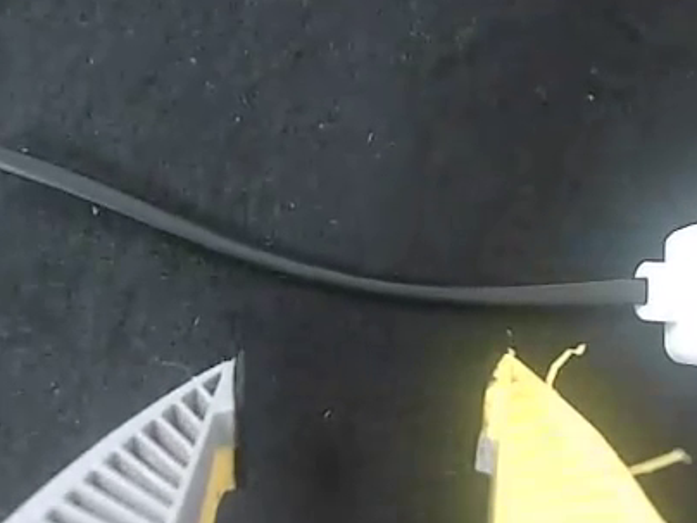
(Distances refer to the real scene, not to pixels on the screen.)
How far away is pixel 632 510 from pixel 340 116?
99 mm

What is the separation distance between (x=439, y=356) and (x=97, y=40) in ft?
0.311

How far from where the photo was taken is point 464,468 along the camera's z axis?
156mm

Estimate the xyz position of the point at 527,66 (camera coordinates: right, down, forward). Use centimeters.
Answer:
(3.9, -4.2, 17.4)

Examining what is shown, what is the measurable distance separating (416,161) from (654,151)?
0.053 m

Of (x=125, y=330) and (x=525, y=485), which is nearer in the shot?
(x=525, y=485)

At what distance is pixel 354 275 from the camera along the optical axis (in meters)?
0.160

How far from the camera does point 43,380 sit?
147 millimetres

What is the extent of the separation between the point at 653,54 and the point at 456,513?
10.9cm

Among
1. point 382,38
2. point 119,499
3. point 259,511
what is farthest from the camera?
point 382,38

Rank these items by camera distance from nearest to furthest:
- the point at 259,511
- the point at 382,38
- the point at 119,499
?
1. the point at 119,499
2. the point at 259,511
3. the point at 382,38

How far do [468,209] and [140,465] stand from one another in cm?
9.2

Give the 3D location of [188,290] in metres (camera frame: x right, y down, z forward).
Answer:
(-0.032, 0.006, 0.154)

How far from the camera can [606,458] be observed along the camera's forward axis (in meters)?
0.105

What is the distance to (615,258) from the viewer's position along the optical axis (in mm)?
169

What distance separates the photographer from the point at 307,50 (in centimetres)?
16.7

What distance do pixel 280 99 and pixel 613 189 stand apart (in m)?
0.074

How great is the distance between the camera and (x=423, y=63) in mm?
170

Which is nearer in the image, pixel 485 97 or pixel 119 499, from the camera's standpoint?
pixel 119 499

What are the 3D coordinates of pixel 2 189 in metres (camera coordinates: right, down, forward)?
(-0.067, -0.014, 0.152)

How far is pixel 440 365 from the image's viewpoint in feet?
0.522

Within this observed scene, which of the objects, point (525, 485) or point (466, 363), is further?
point (466, 363)

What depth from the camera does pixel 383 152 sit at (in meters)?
0.165
